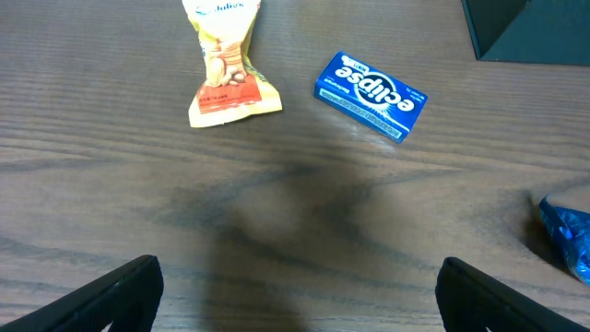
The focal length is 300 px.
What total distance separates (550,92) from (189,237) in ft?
1.019

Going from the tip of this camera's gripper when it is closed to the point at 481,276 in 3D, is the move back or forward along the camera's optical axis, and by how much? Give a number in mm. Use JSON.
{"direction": "back", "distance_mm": 18}

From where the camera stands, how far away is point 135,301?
82 mm

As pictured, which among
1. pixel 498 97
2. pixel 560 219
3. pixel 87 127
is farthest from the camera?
pixel 498 97

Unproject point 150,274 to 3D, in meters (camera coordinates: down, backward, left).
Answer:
(0.033, -0.090, 0.044)

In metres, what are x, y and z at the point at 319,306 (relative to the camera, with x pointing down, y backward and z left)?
(0.085, -0.181, -0.013)

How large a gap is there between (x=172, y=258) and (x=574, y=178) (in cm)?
29.2

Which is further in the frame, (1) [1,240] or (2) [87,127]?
(2) [87,127]

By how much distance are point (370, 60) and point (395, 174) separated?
105 millimetres

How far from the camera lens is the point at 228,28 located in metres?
0.224

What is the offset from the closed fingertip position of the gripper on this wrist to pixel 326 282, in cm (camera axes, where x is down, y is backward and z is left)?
(3.9, -9.1, -1.9)

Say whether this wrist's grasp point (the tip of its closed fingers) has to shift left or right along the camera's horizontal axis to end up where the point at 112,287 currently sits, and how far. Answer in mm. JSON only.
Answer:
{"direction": "left", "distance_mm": 44}

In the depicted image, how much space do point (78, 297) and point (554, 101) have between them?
33.1 cm

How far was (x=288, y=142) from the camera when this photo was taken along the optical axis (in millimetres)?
223

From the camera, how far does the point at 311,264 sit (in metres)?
0.190

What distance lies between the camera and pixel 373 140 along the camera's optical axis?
22.7cm

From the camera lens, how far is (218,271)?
187 mm

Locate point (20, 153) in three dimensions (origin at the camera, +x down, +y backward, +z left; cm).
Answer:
(-0.9, -21.1, 19.7)

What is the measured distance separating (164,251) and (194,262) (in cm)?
2.1

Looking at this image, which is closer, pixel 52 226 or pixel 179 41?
pixel 52 226

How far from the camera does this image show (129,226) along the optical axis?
195mm

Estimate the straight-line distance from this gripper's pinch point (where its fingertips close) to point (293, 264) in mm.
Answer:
99

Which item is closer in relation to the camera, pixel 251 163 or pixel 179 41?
pixel 251 163

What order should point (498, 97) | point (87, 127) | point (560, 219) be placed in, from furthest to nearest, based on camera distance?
point (498, 97)
point (87, 127)
point (560, 219)

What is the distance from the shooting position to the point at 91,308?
6.5 cm

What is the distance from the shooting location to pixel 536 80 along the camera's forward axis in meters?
0.256

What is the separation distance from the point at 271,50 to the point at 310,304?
7.88 inches
